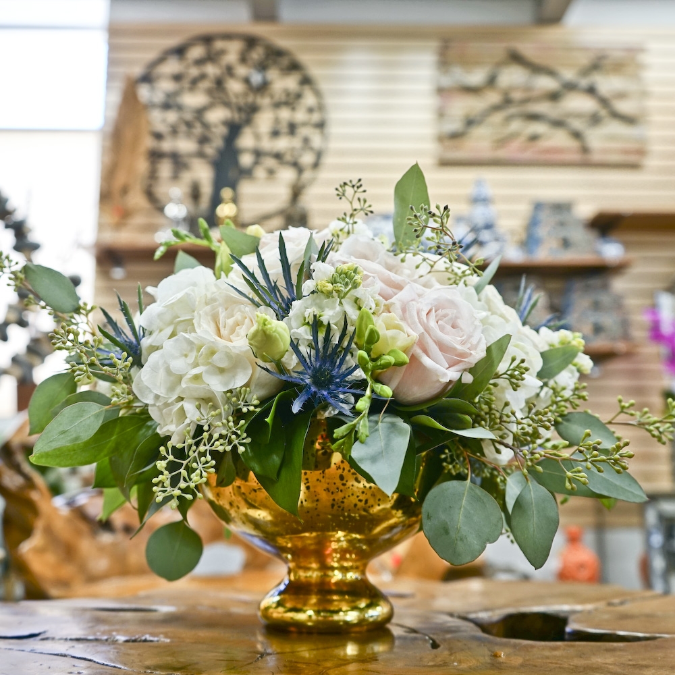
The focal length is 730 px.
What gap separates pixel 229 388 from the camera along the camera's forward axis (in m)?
0.65

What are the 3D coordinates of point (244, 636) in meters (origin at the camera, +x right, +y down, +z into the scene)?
(-0.10, 0.32, 0.78)

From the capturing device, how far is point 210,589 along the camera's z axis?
51.8 inches

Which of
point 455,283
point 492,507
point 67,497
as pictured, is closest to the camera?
point 492,507

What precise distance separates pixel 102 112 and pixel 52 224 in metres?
0.60

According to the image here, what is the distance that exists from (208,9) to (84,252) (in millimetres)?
1293

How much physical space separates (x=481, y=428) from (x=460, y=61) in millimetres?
3124

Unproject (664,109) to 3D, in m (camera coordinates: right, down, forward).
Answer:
(1.53, -1.07, 3.39)

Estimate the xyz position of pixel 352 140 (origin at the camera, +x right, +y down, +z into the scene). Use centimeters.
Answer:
(7, -93, 342)

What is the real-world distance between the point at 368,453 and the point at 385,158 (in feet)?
9.74

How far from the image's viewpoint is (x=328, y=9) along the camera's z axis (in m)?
3.45

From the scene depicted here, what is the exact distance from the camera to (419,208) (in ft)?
2.50

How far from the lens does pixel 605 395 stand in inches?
126

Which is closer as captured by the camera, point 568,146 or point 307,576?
point 307,576

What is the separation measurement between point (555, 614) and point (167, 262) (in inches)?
104

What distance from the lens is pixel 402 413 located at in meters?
0.68

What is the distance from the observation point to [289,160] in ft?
11.1

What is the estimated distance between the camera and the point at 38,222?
3.58m

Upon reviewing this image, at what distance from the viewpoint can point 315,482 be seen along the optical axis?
0.70 meters

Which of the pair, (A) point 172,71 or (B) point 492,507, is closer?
(B) point 492,507

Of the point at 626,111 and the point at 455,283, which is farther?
the point at 626,111

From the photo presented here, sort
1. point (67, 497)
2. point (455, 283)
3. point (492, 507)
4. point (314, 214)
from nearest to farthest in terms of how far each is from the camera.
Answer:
1. point (492, 507)
2. point (455, 283)
3. point (67, 497)
4. point (314, 214)

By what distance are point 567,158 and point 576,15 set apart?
0.71 metres
